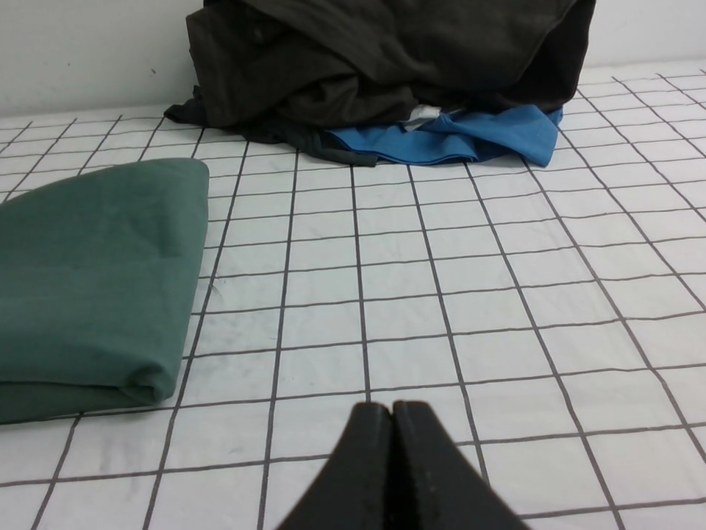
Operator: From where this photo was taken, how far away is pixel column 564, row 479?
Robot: Around 284 millimeters.
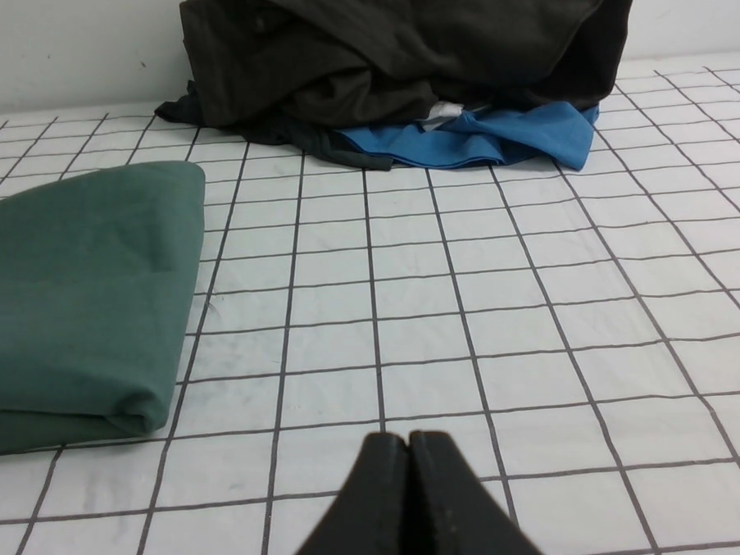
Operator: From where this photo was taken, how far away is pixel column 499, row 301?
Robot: Around 411 millimeters.
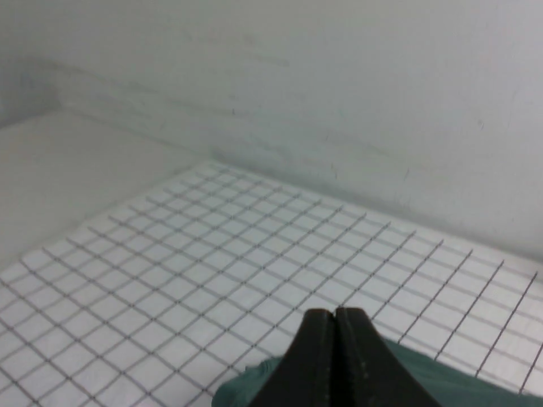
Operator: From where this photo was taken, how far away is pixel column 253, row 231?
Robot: Around 787 millimeters.
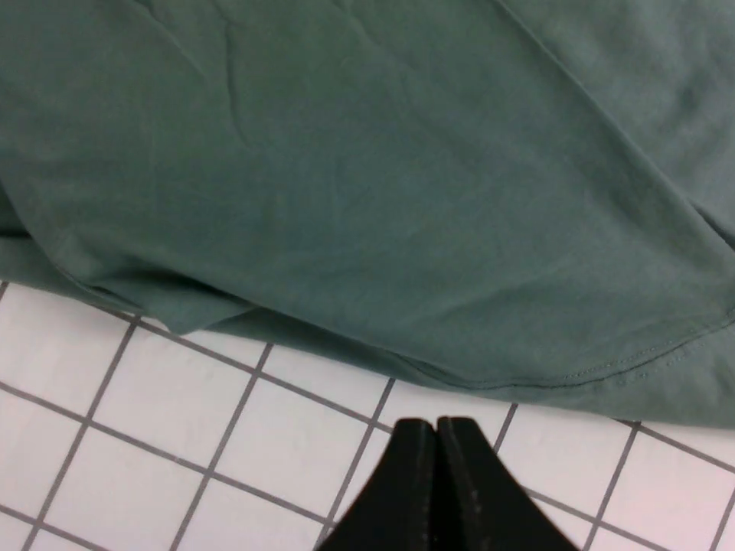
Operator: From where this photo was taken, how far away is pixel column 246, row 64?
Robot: Around 265 millimeters.
